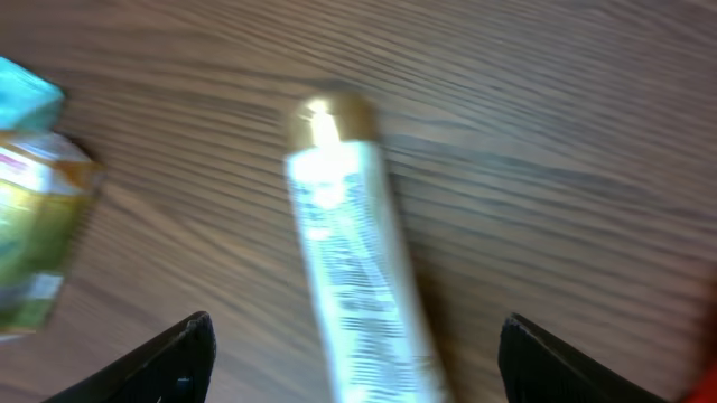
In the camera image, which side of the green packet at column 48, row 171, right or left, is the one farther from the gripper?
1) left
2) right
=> 1) left
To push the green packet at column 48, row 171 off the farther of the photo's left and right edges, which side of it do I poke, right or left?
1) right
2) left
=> 2) left
